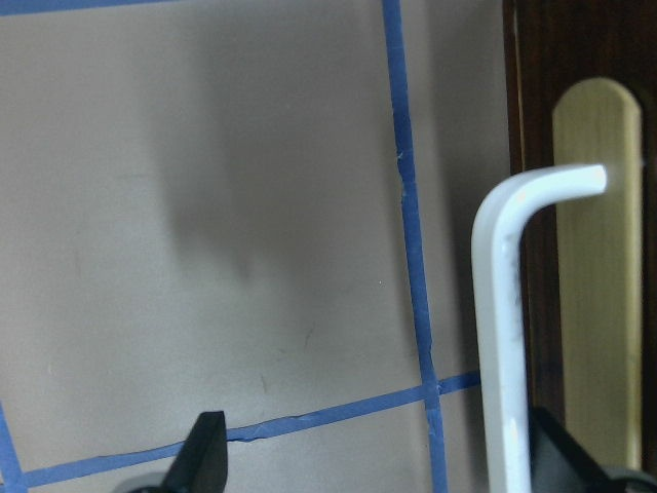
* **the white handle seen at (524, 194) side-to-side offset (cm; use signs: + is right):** +4.9
